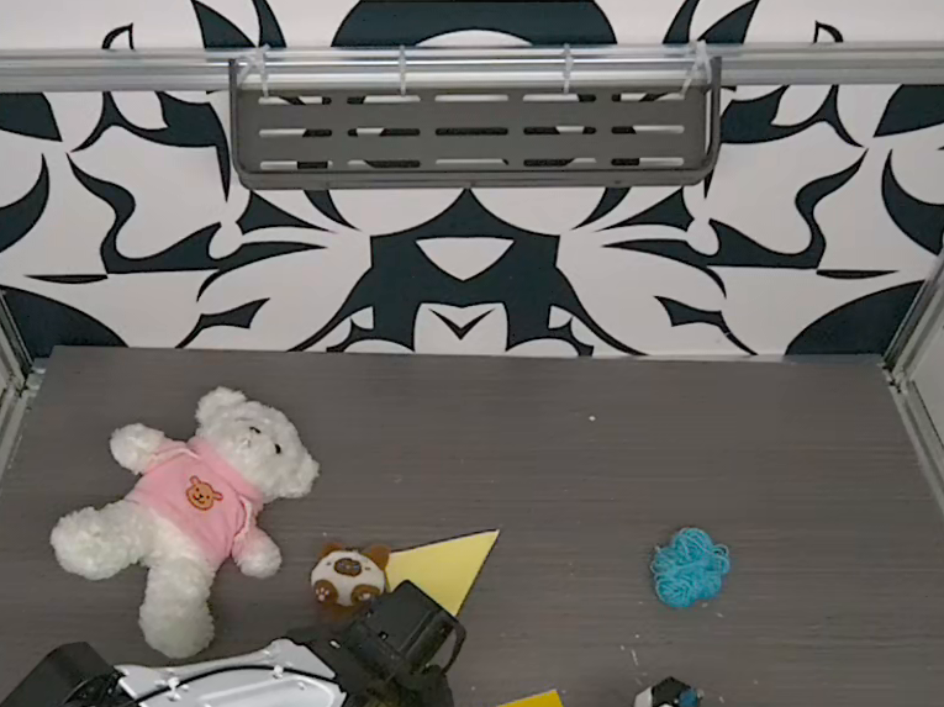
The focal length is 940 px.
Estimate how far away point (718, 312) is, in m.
1.225
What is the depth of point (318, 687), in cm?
62.2
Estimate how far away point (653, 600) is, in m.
1.001
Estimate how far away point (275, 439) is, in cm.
103.0
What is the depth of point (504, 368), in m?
1.248
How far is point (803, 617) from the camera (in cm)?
100.1
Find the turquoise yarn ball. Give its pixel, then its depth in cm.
(687, 570), 99.9 cm
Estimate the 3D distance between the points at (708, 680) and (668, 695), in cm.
18.0
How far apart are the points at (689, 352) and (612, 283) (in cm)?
17.3
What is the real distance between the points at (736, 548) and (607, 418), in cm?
24.6
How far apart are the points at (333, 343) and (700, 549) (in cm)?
54.3
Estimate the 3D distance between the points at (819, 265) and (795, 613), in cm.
44.9
